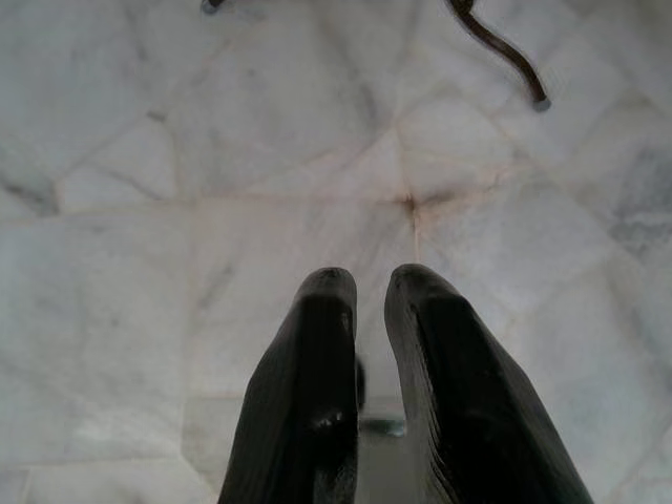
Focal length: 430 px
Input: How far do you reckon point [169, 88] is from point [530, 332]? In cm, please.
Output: ~77.8 cm
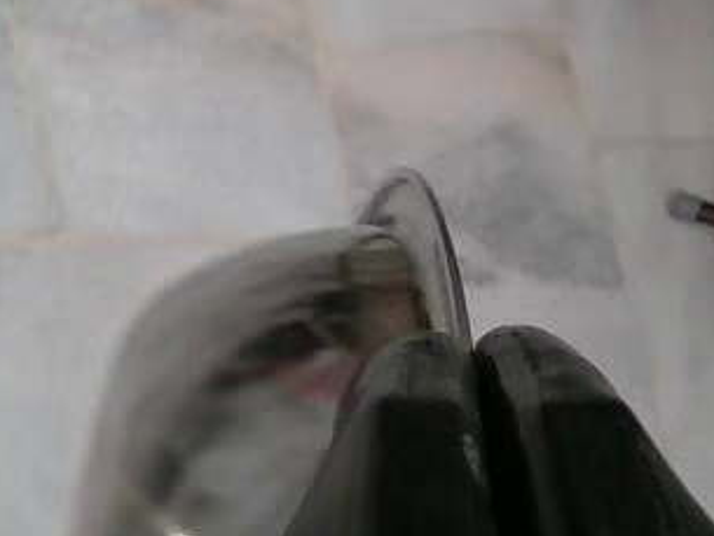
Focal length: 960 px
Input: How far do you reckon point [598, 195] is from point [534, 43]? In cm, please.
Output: ~15.4 cm
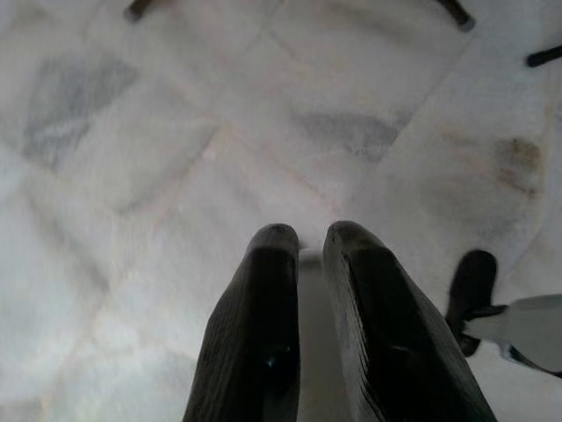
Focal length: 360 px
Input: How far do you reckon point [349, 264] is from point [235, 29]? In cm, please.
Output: ~69.7 cm
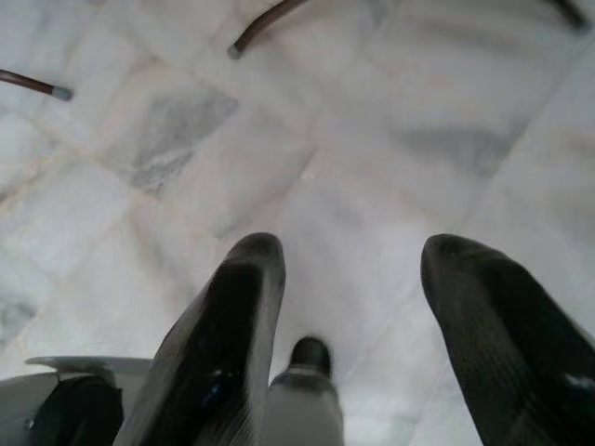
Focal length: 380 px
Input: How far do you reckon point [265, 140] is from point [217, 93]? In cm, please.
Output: ~15.4 cm
